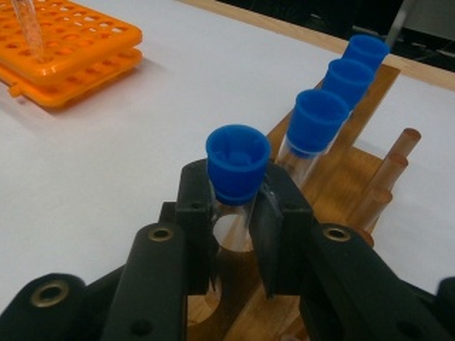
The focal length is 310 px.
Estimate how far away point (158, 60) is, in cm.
37.2
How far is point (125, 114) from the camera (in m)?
0.30
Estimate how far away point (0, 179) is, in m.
0.24
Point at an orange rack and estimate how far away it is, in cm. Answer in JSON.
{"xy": [90, 41], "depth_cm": 30.1}
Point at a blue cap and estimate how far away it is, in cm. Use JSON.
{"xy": [239, 149], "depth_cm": 8.0}
